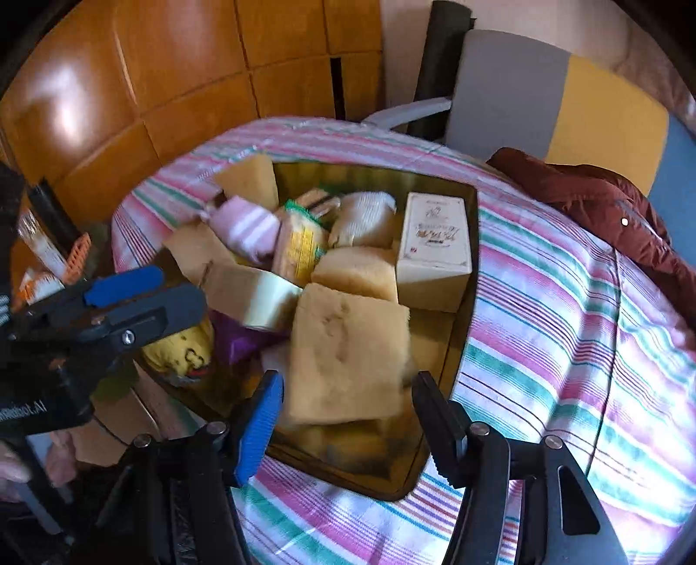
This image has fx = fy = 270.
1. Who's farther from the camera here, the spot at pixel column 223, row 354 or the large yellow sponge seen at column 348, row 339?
spot at pixel column 223, row 354
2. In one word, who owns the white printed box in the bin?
Unknown
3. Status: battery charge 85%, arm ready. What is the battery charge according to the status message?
The battery charge is 85%.
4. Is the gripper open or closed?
The gripper is open.
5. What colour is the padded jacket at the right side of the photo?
Dark reddish brown
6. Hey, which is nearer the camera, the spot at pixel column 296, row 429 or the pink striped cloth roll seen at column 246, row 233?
spot at pixel column 296, row 429
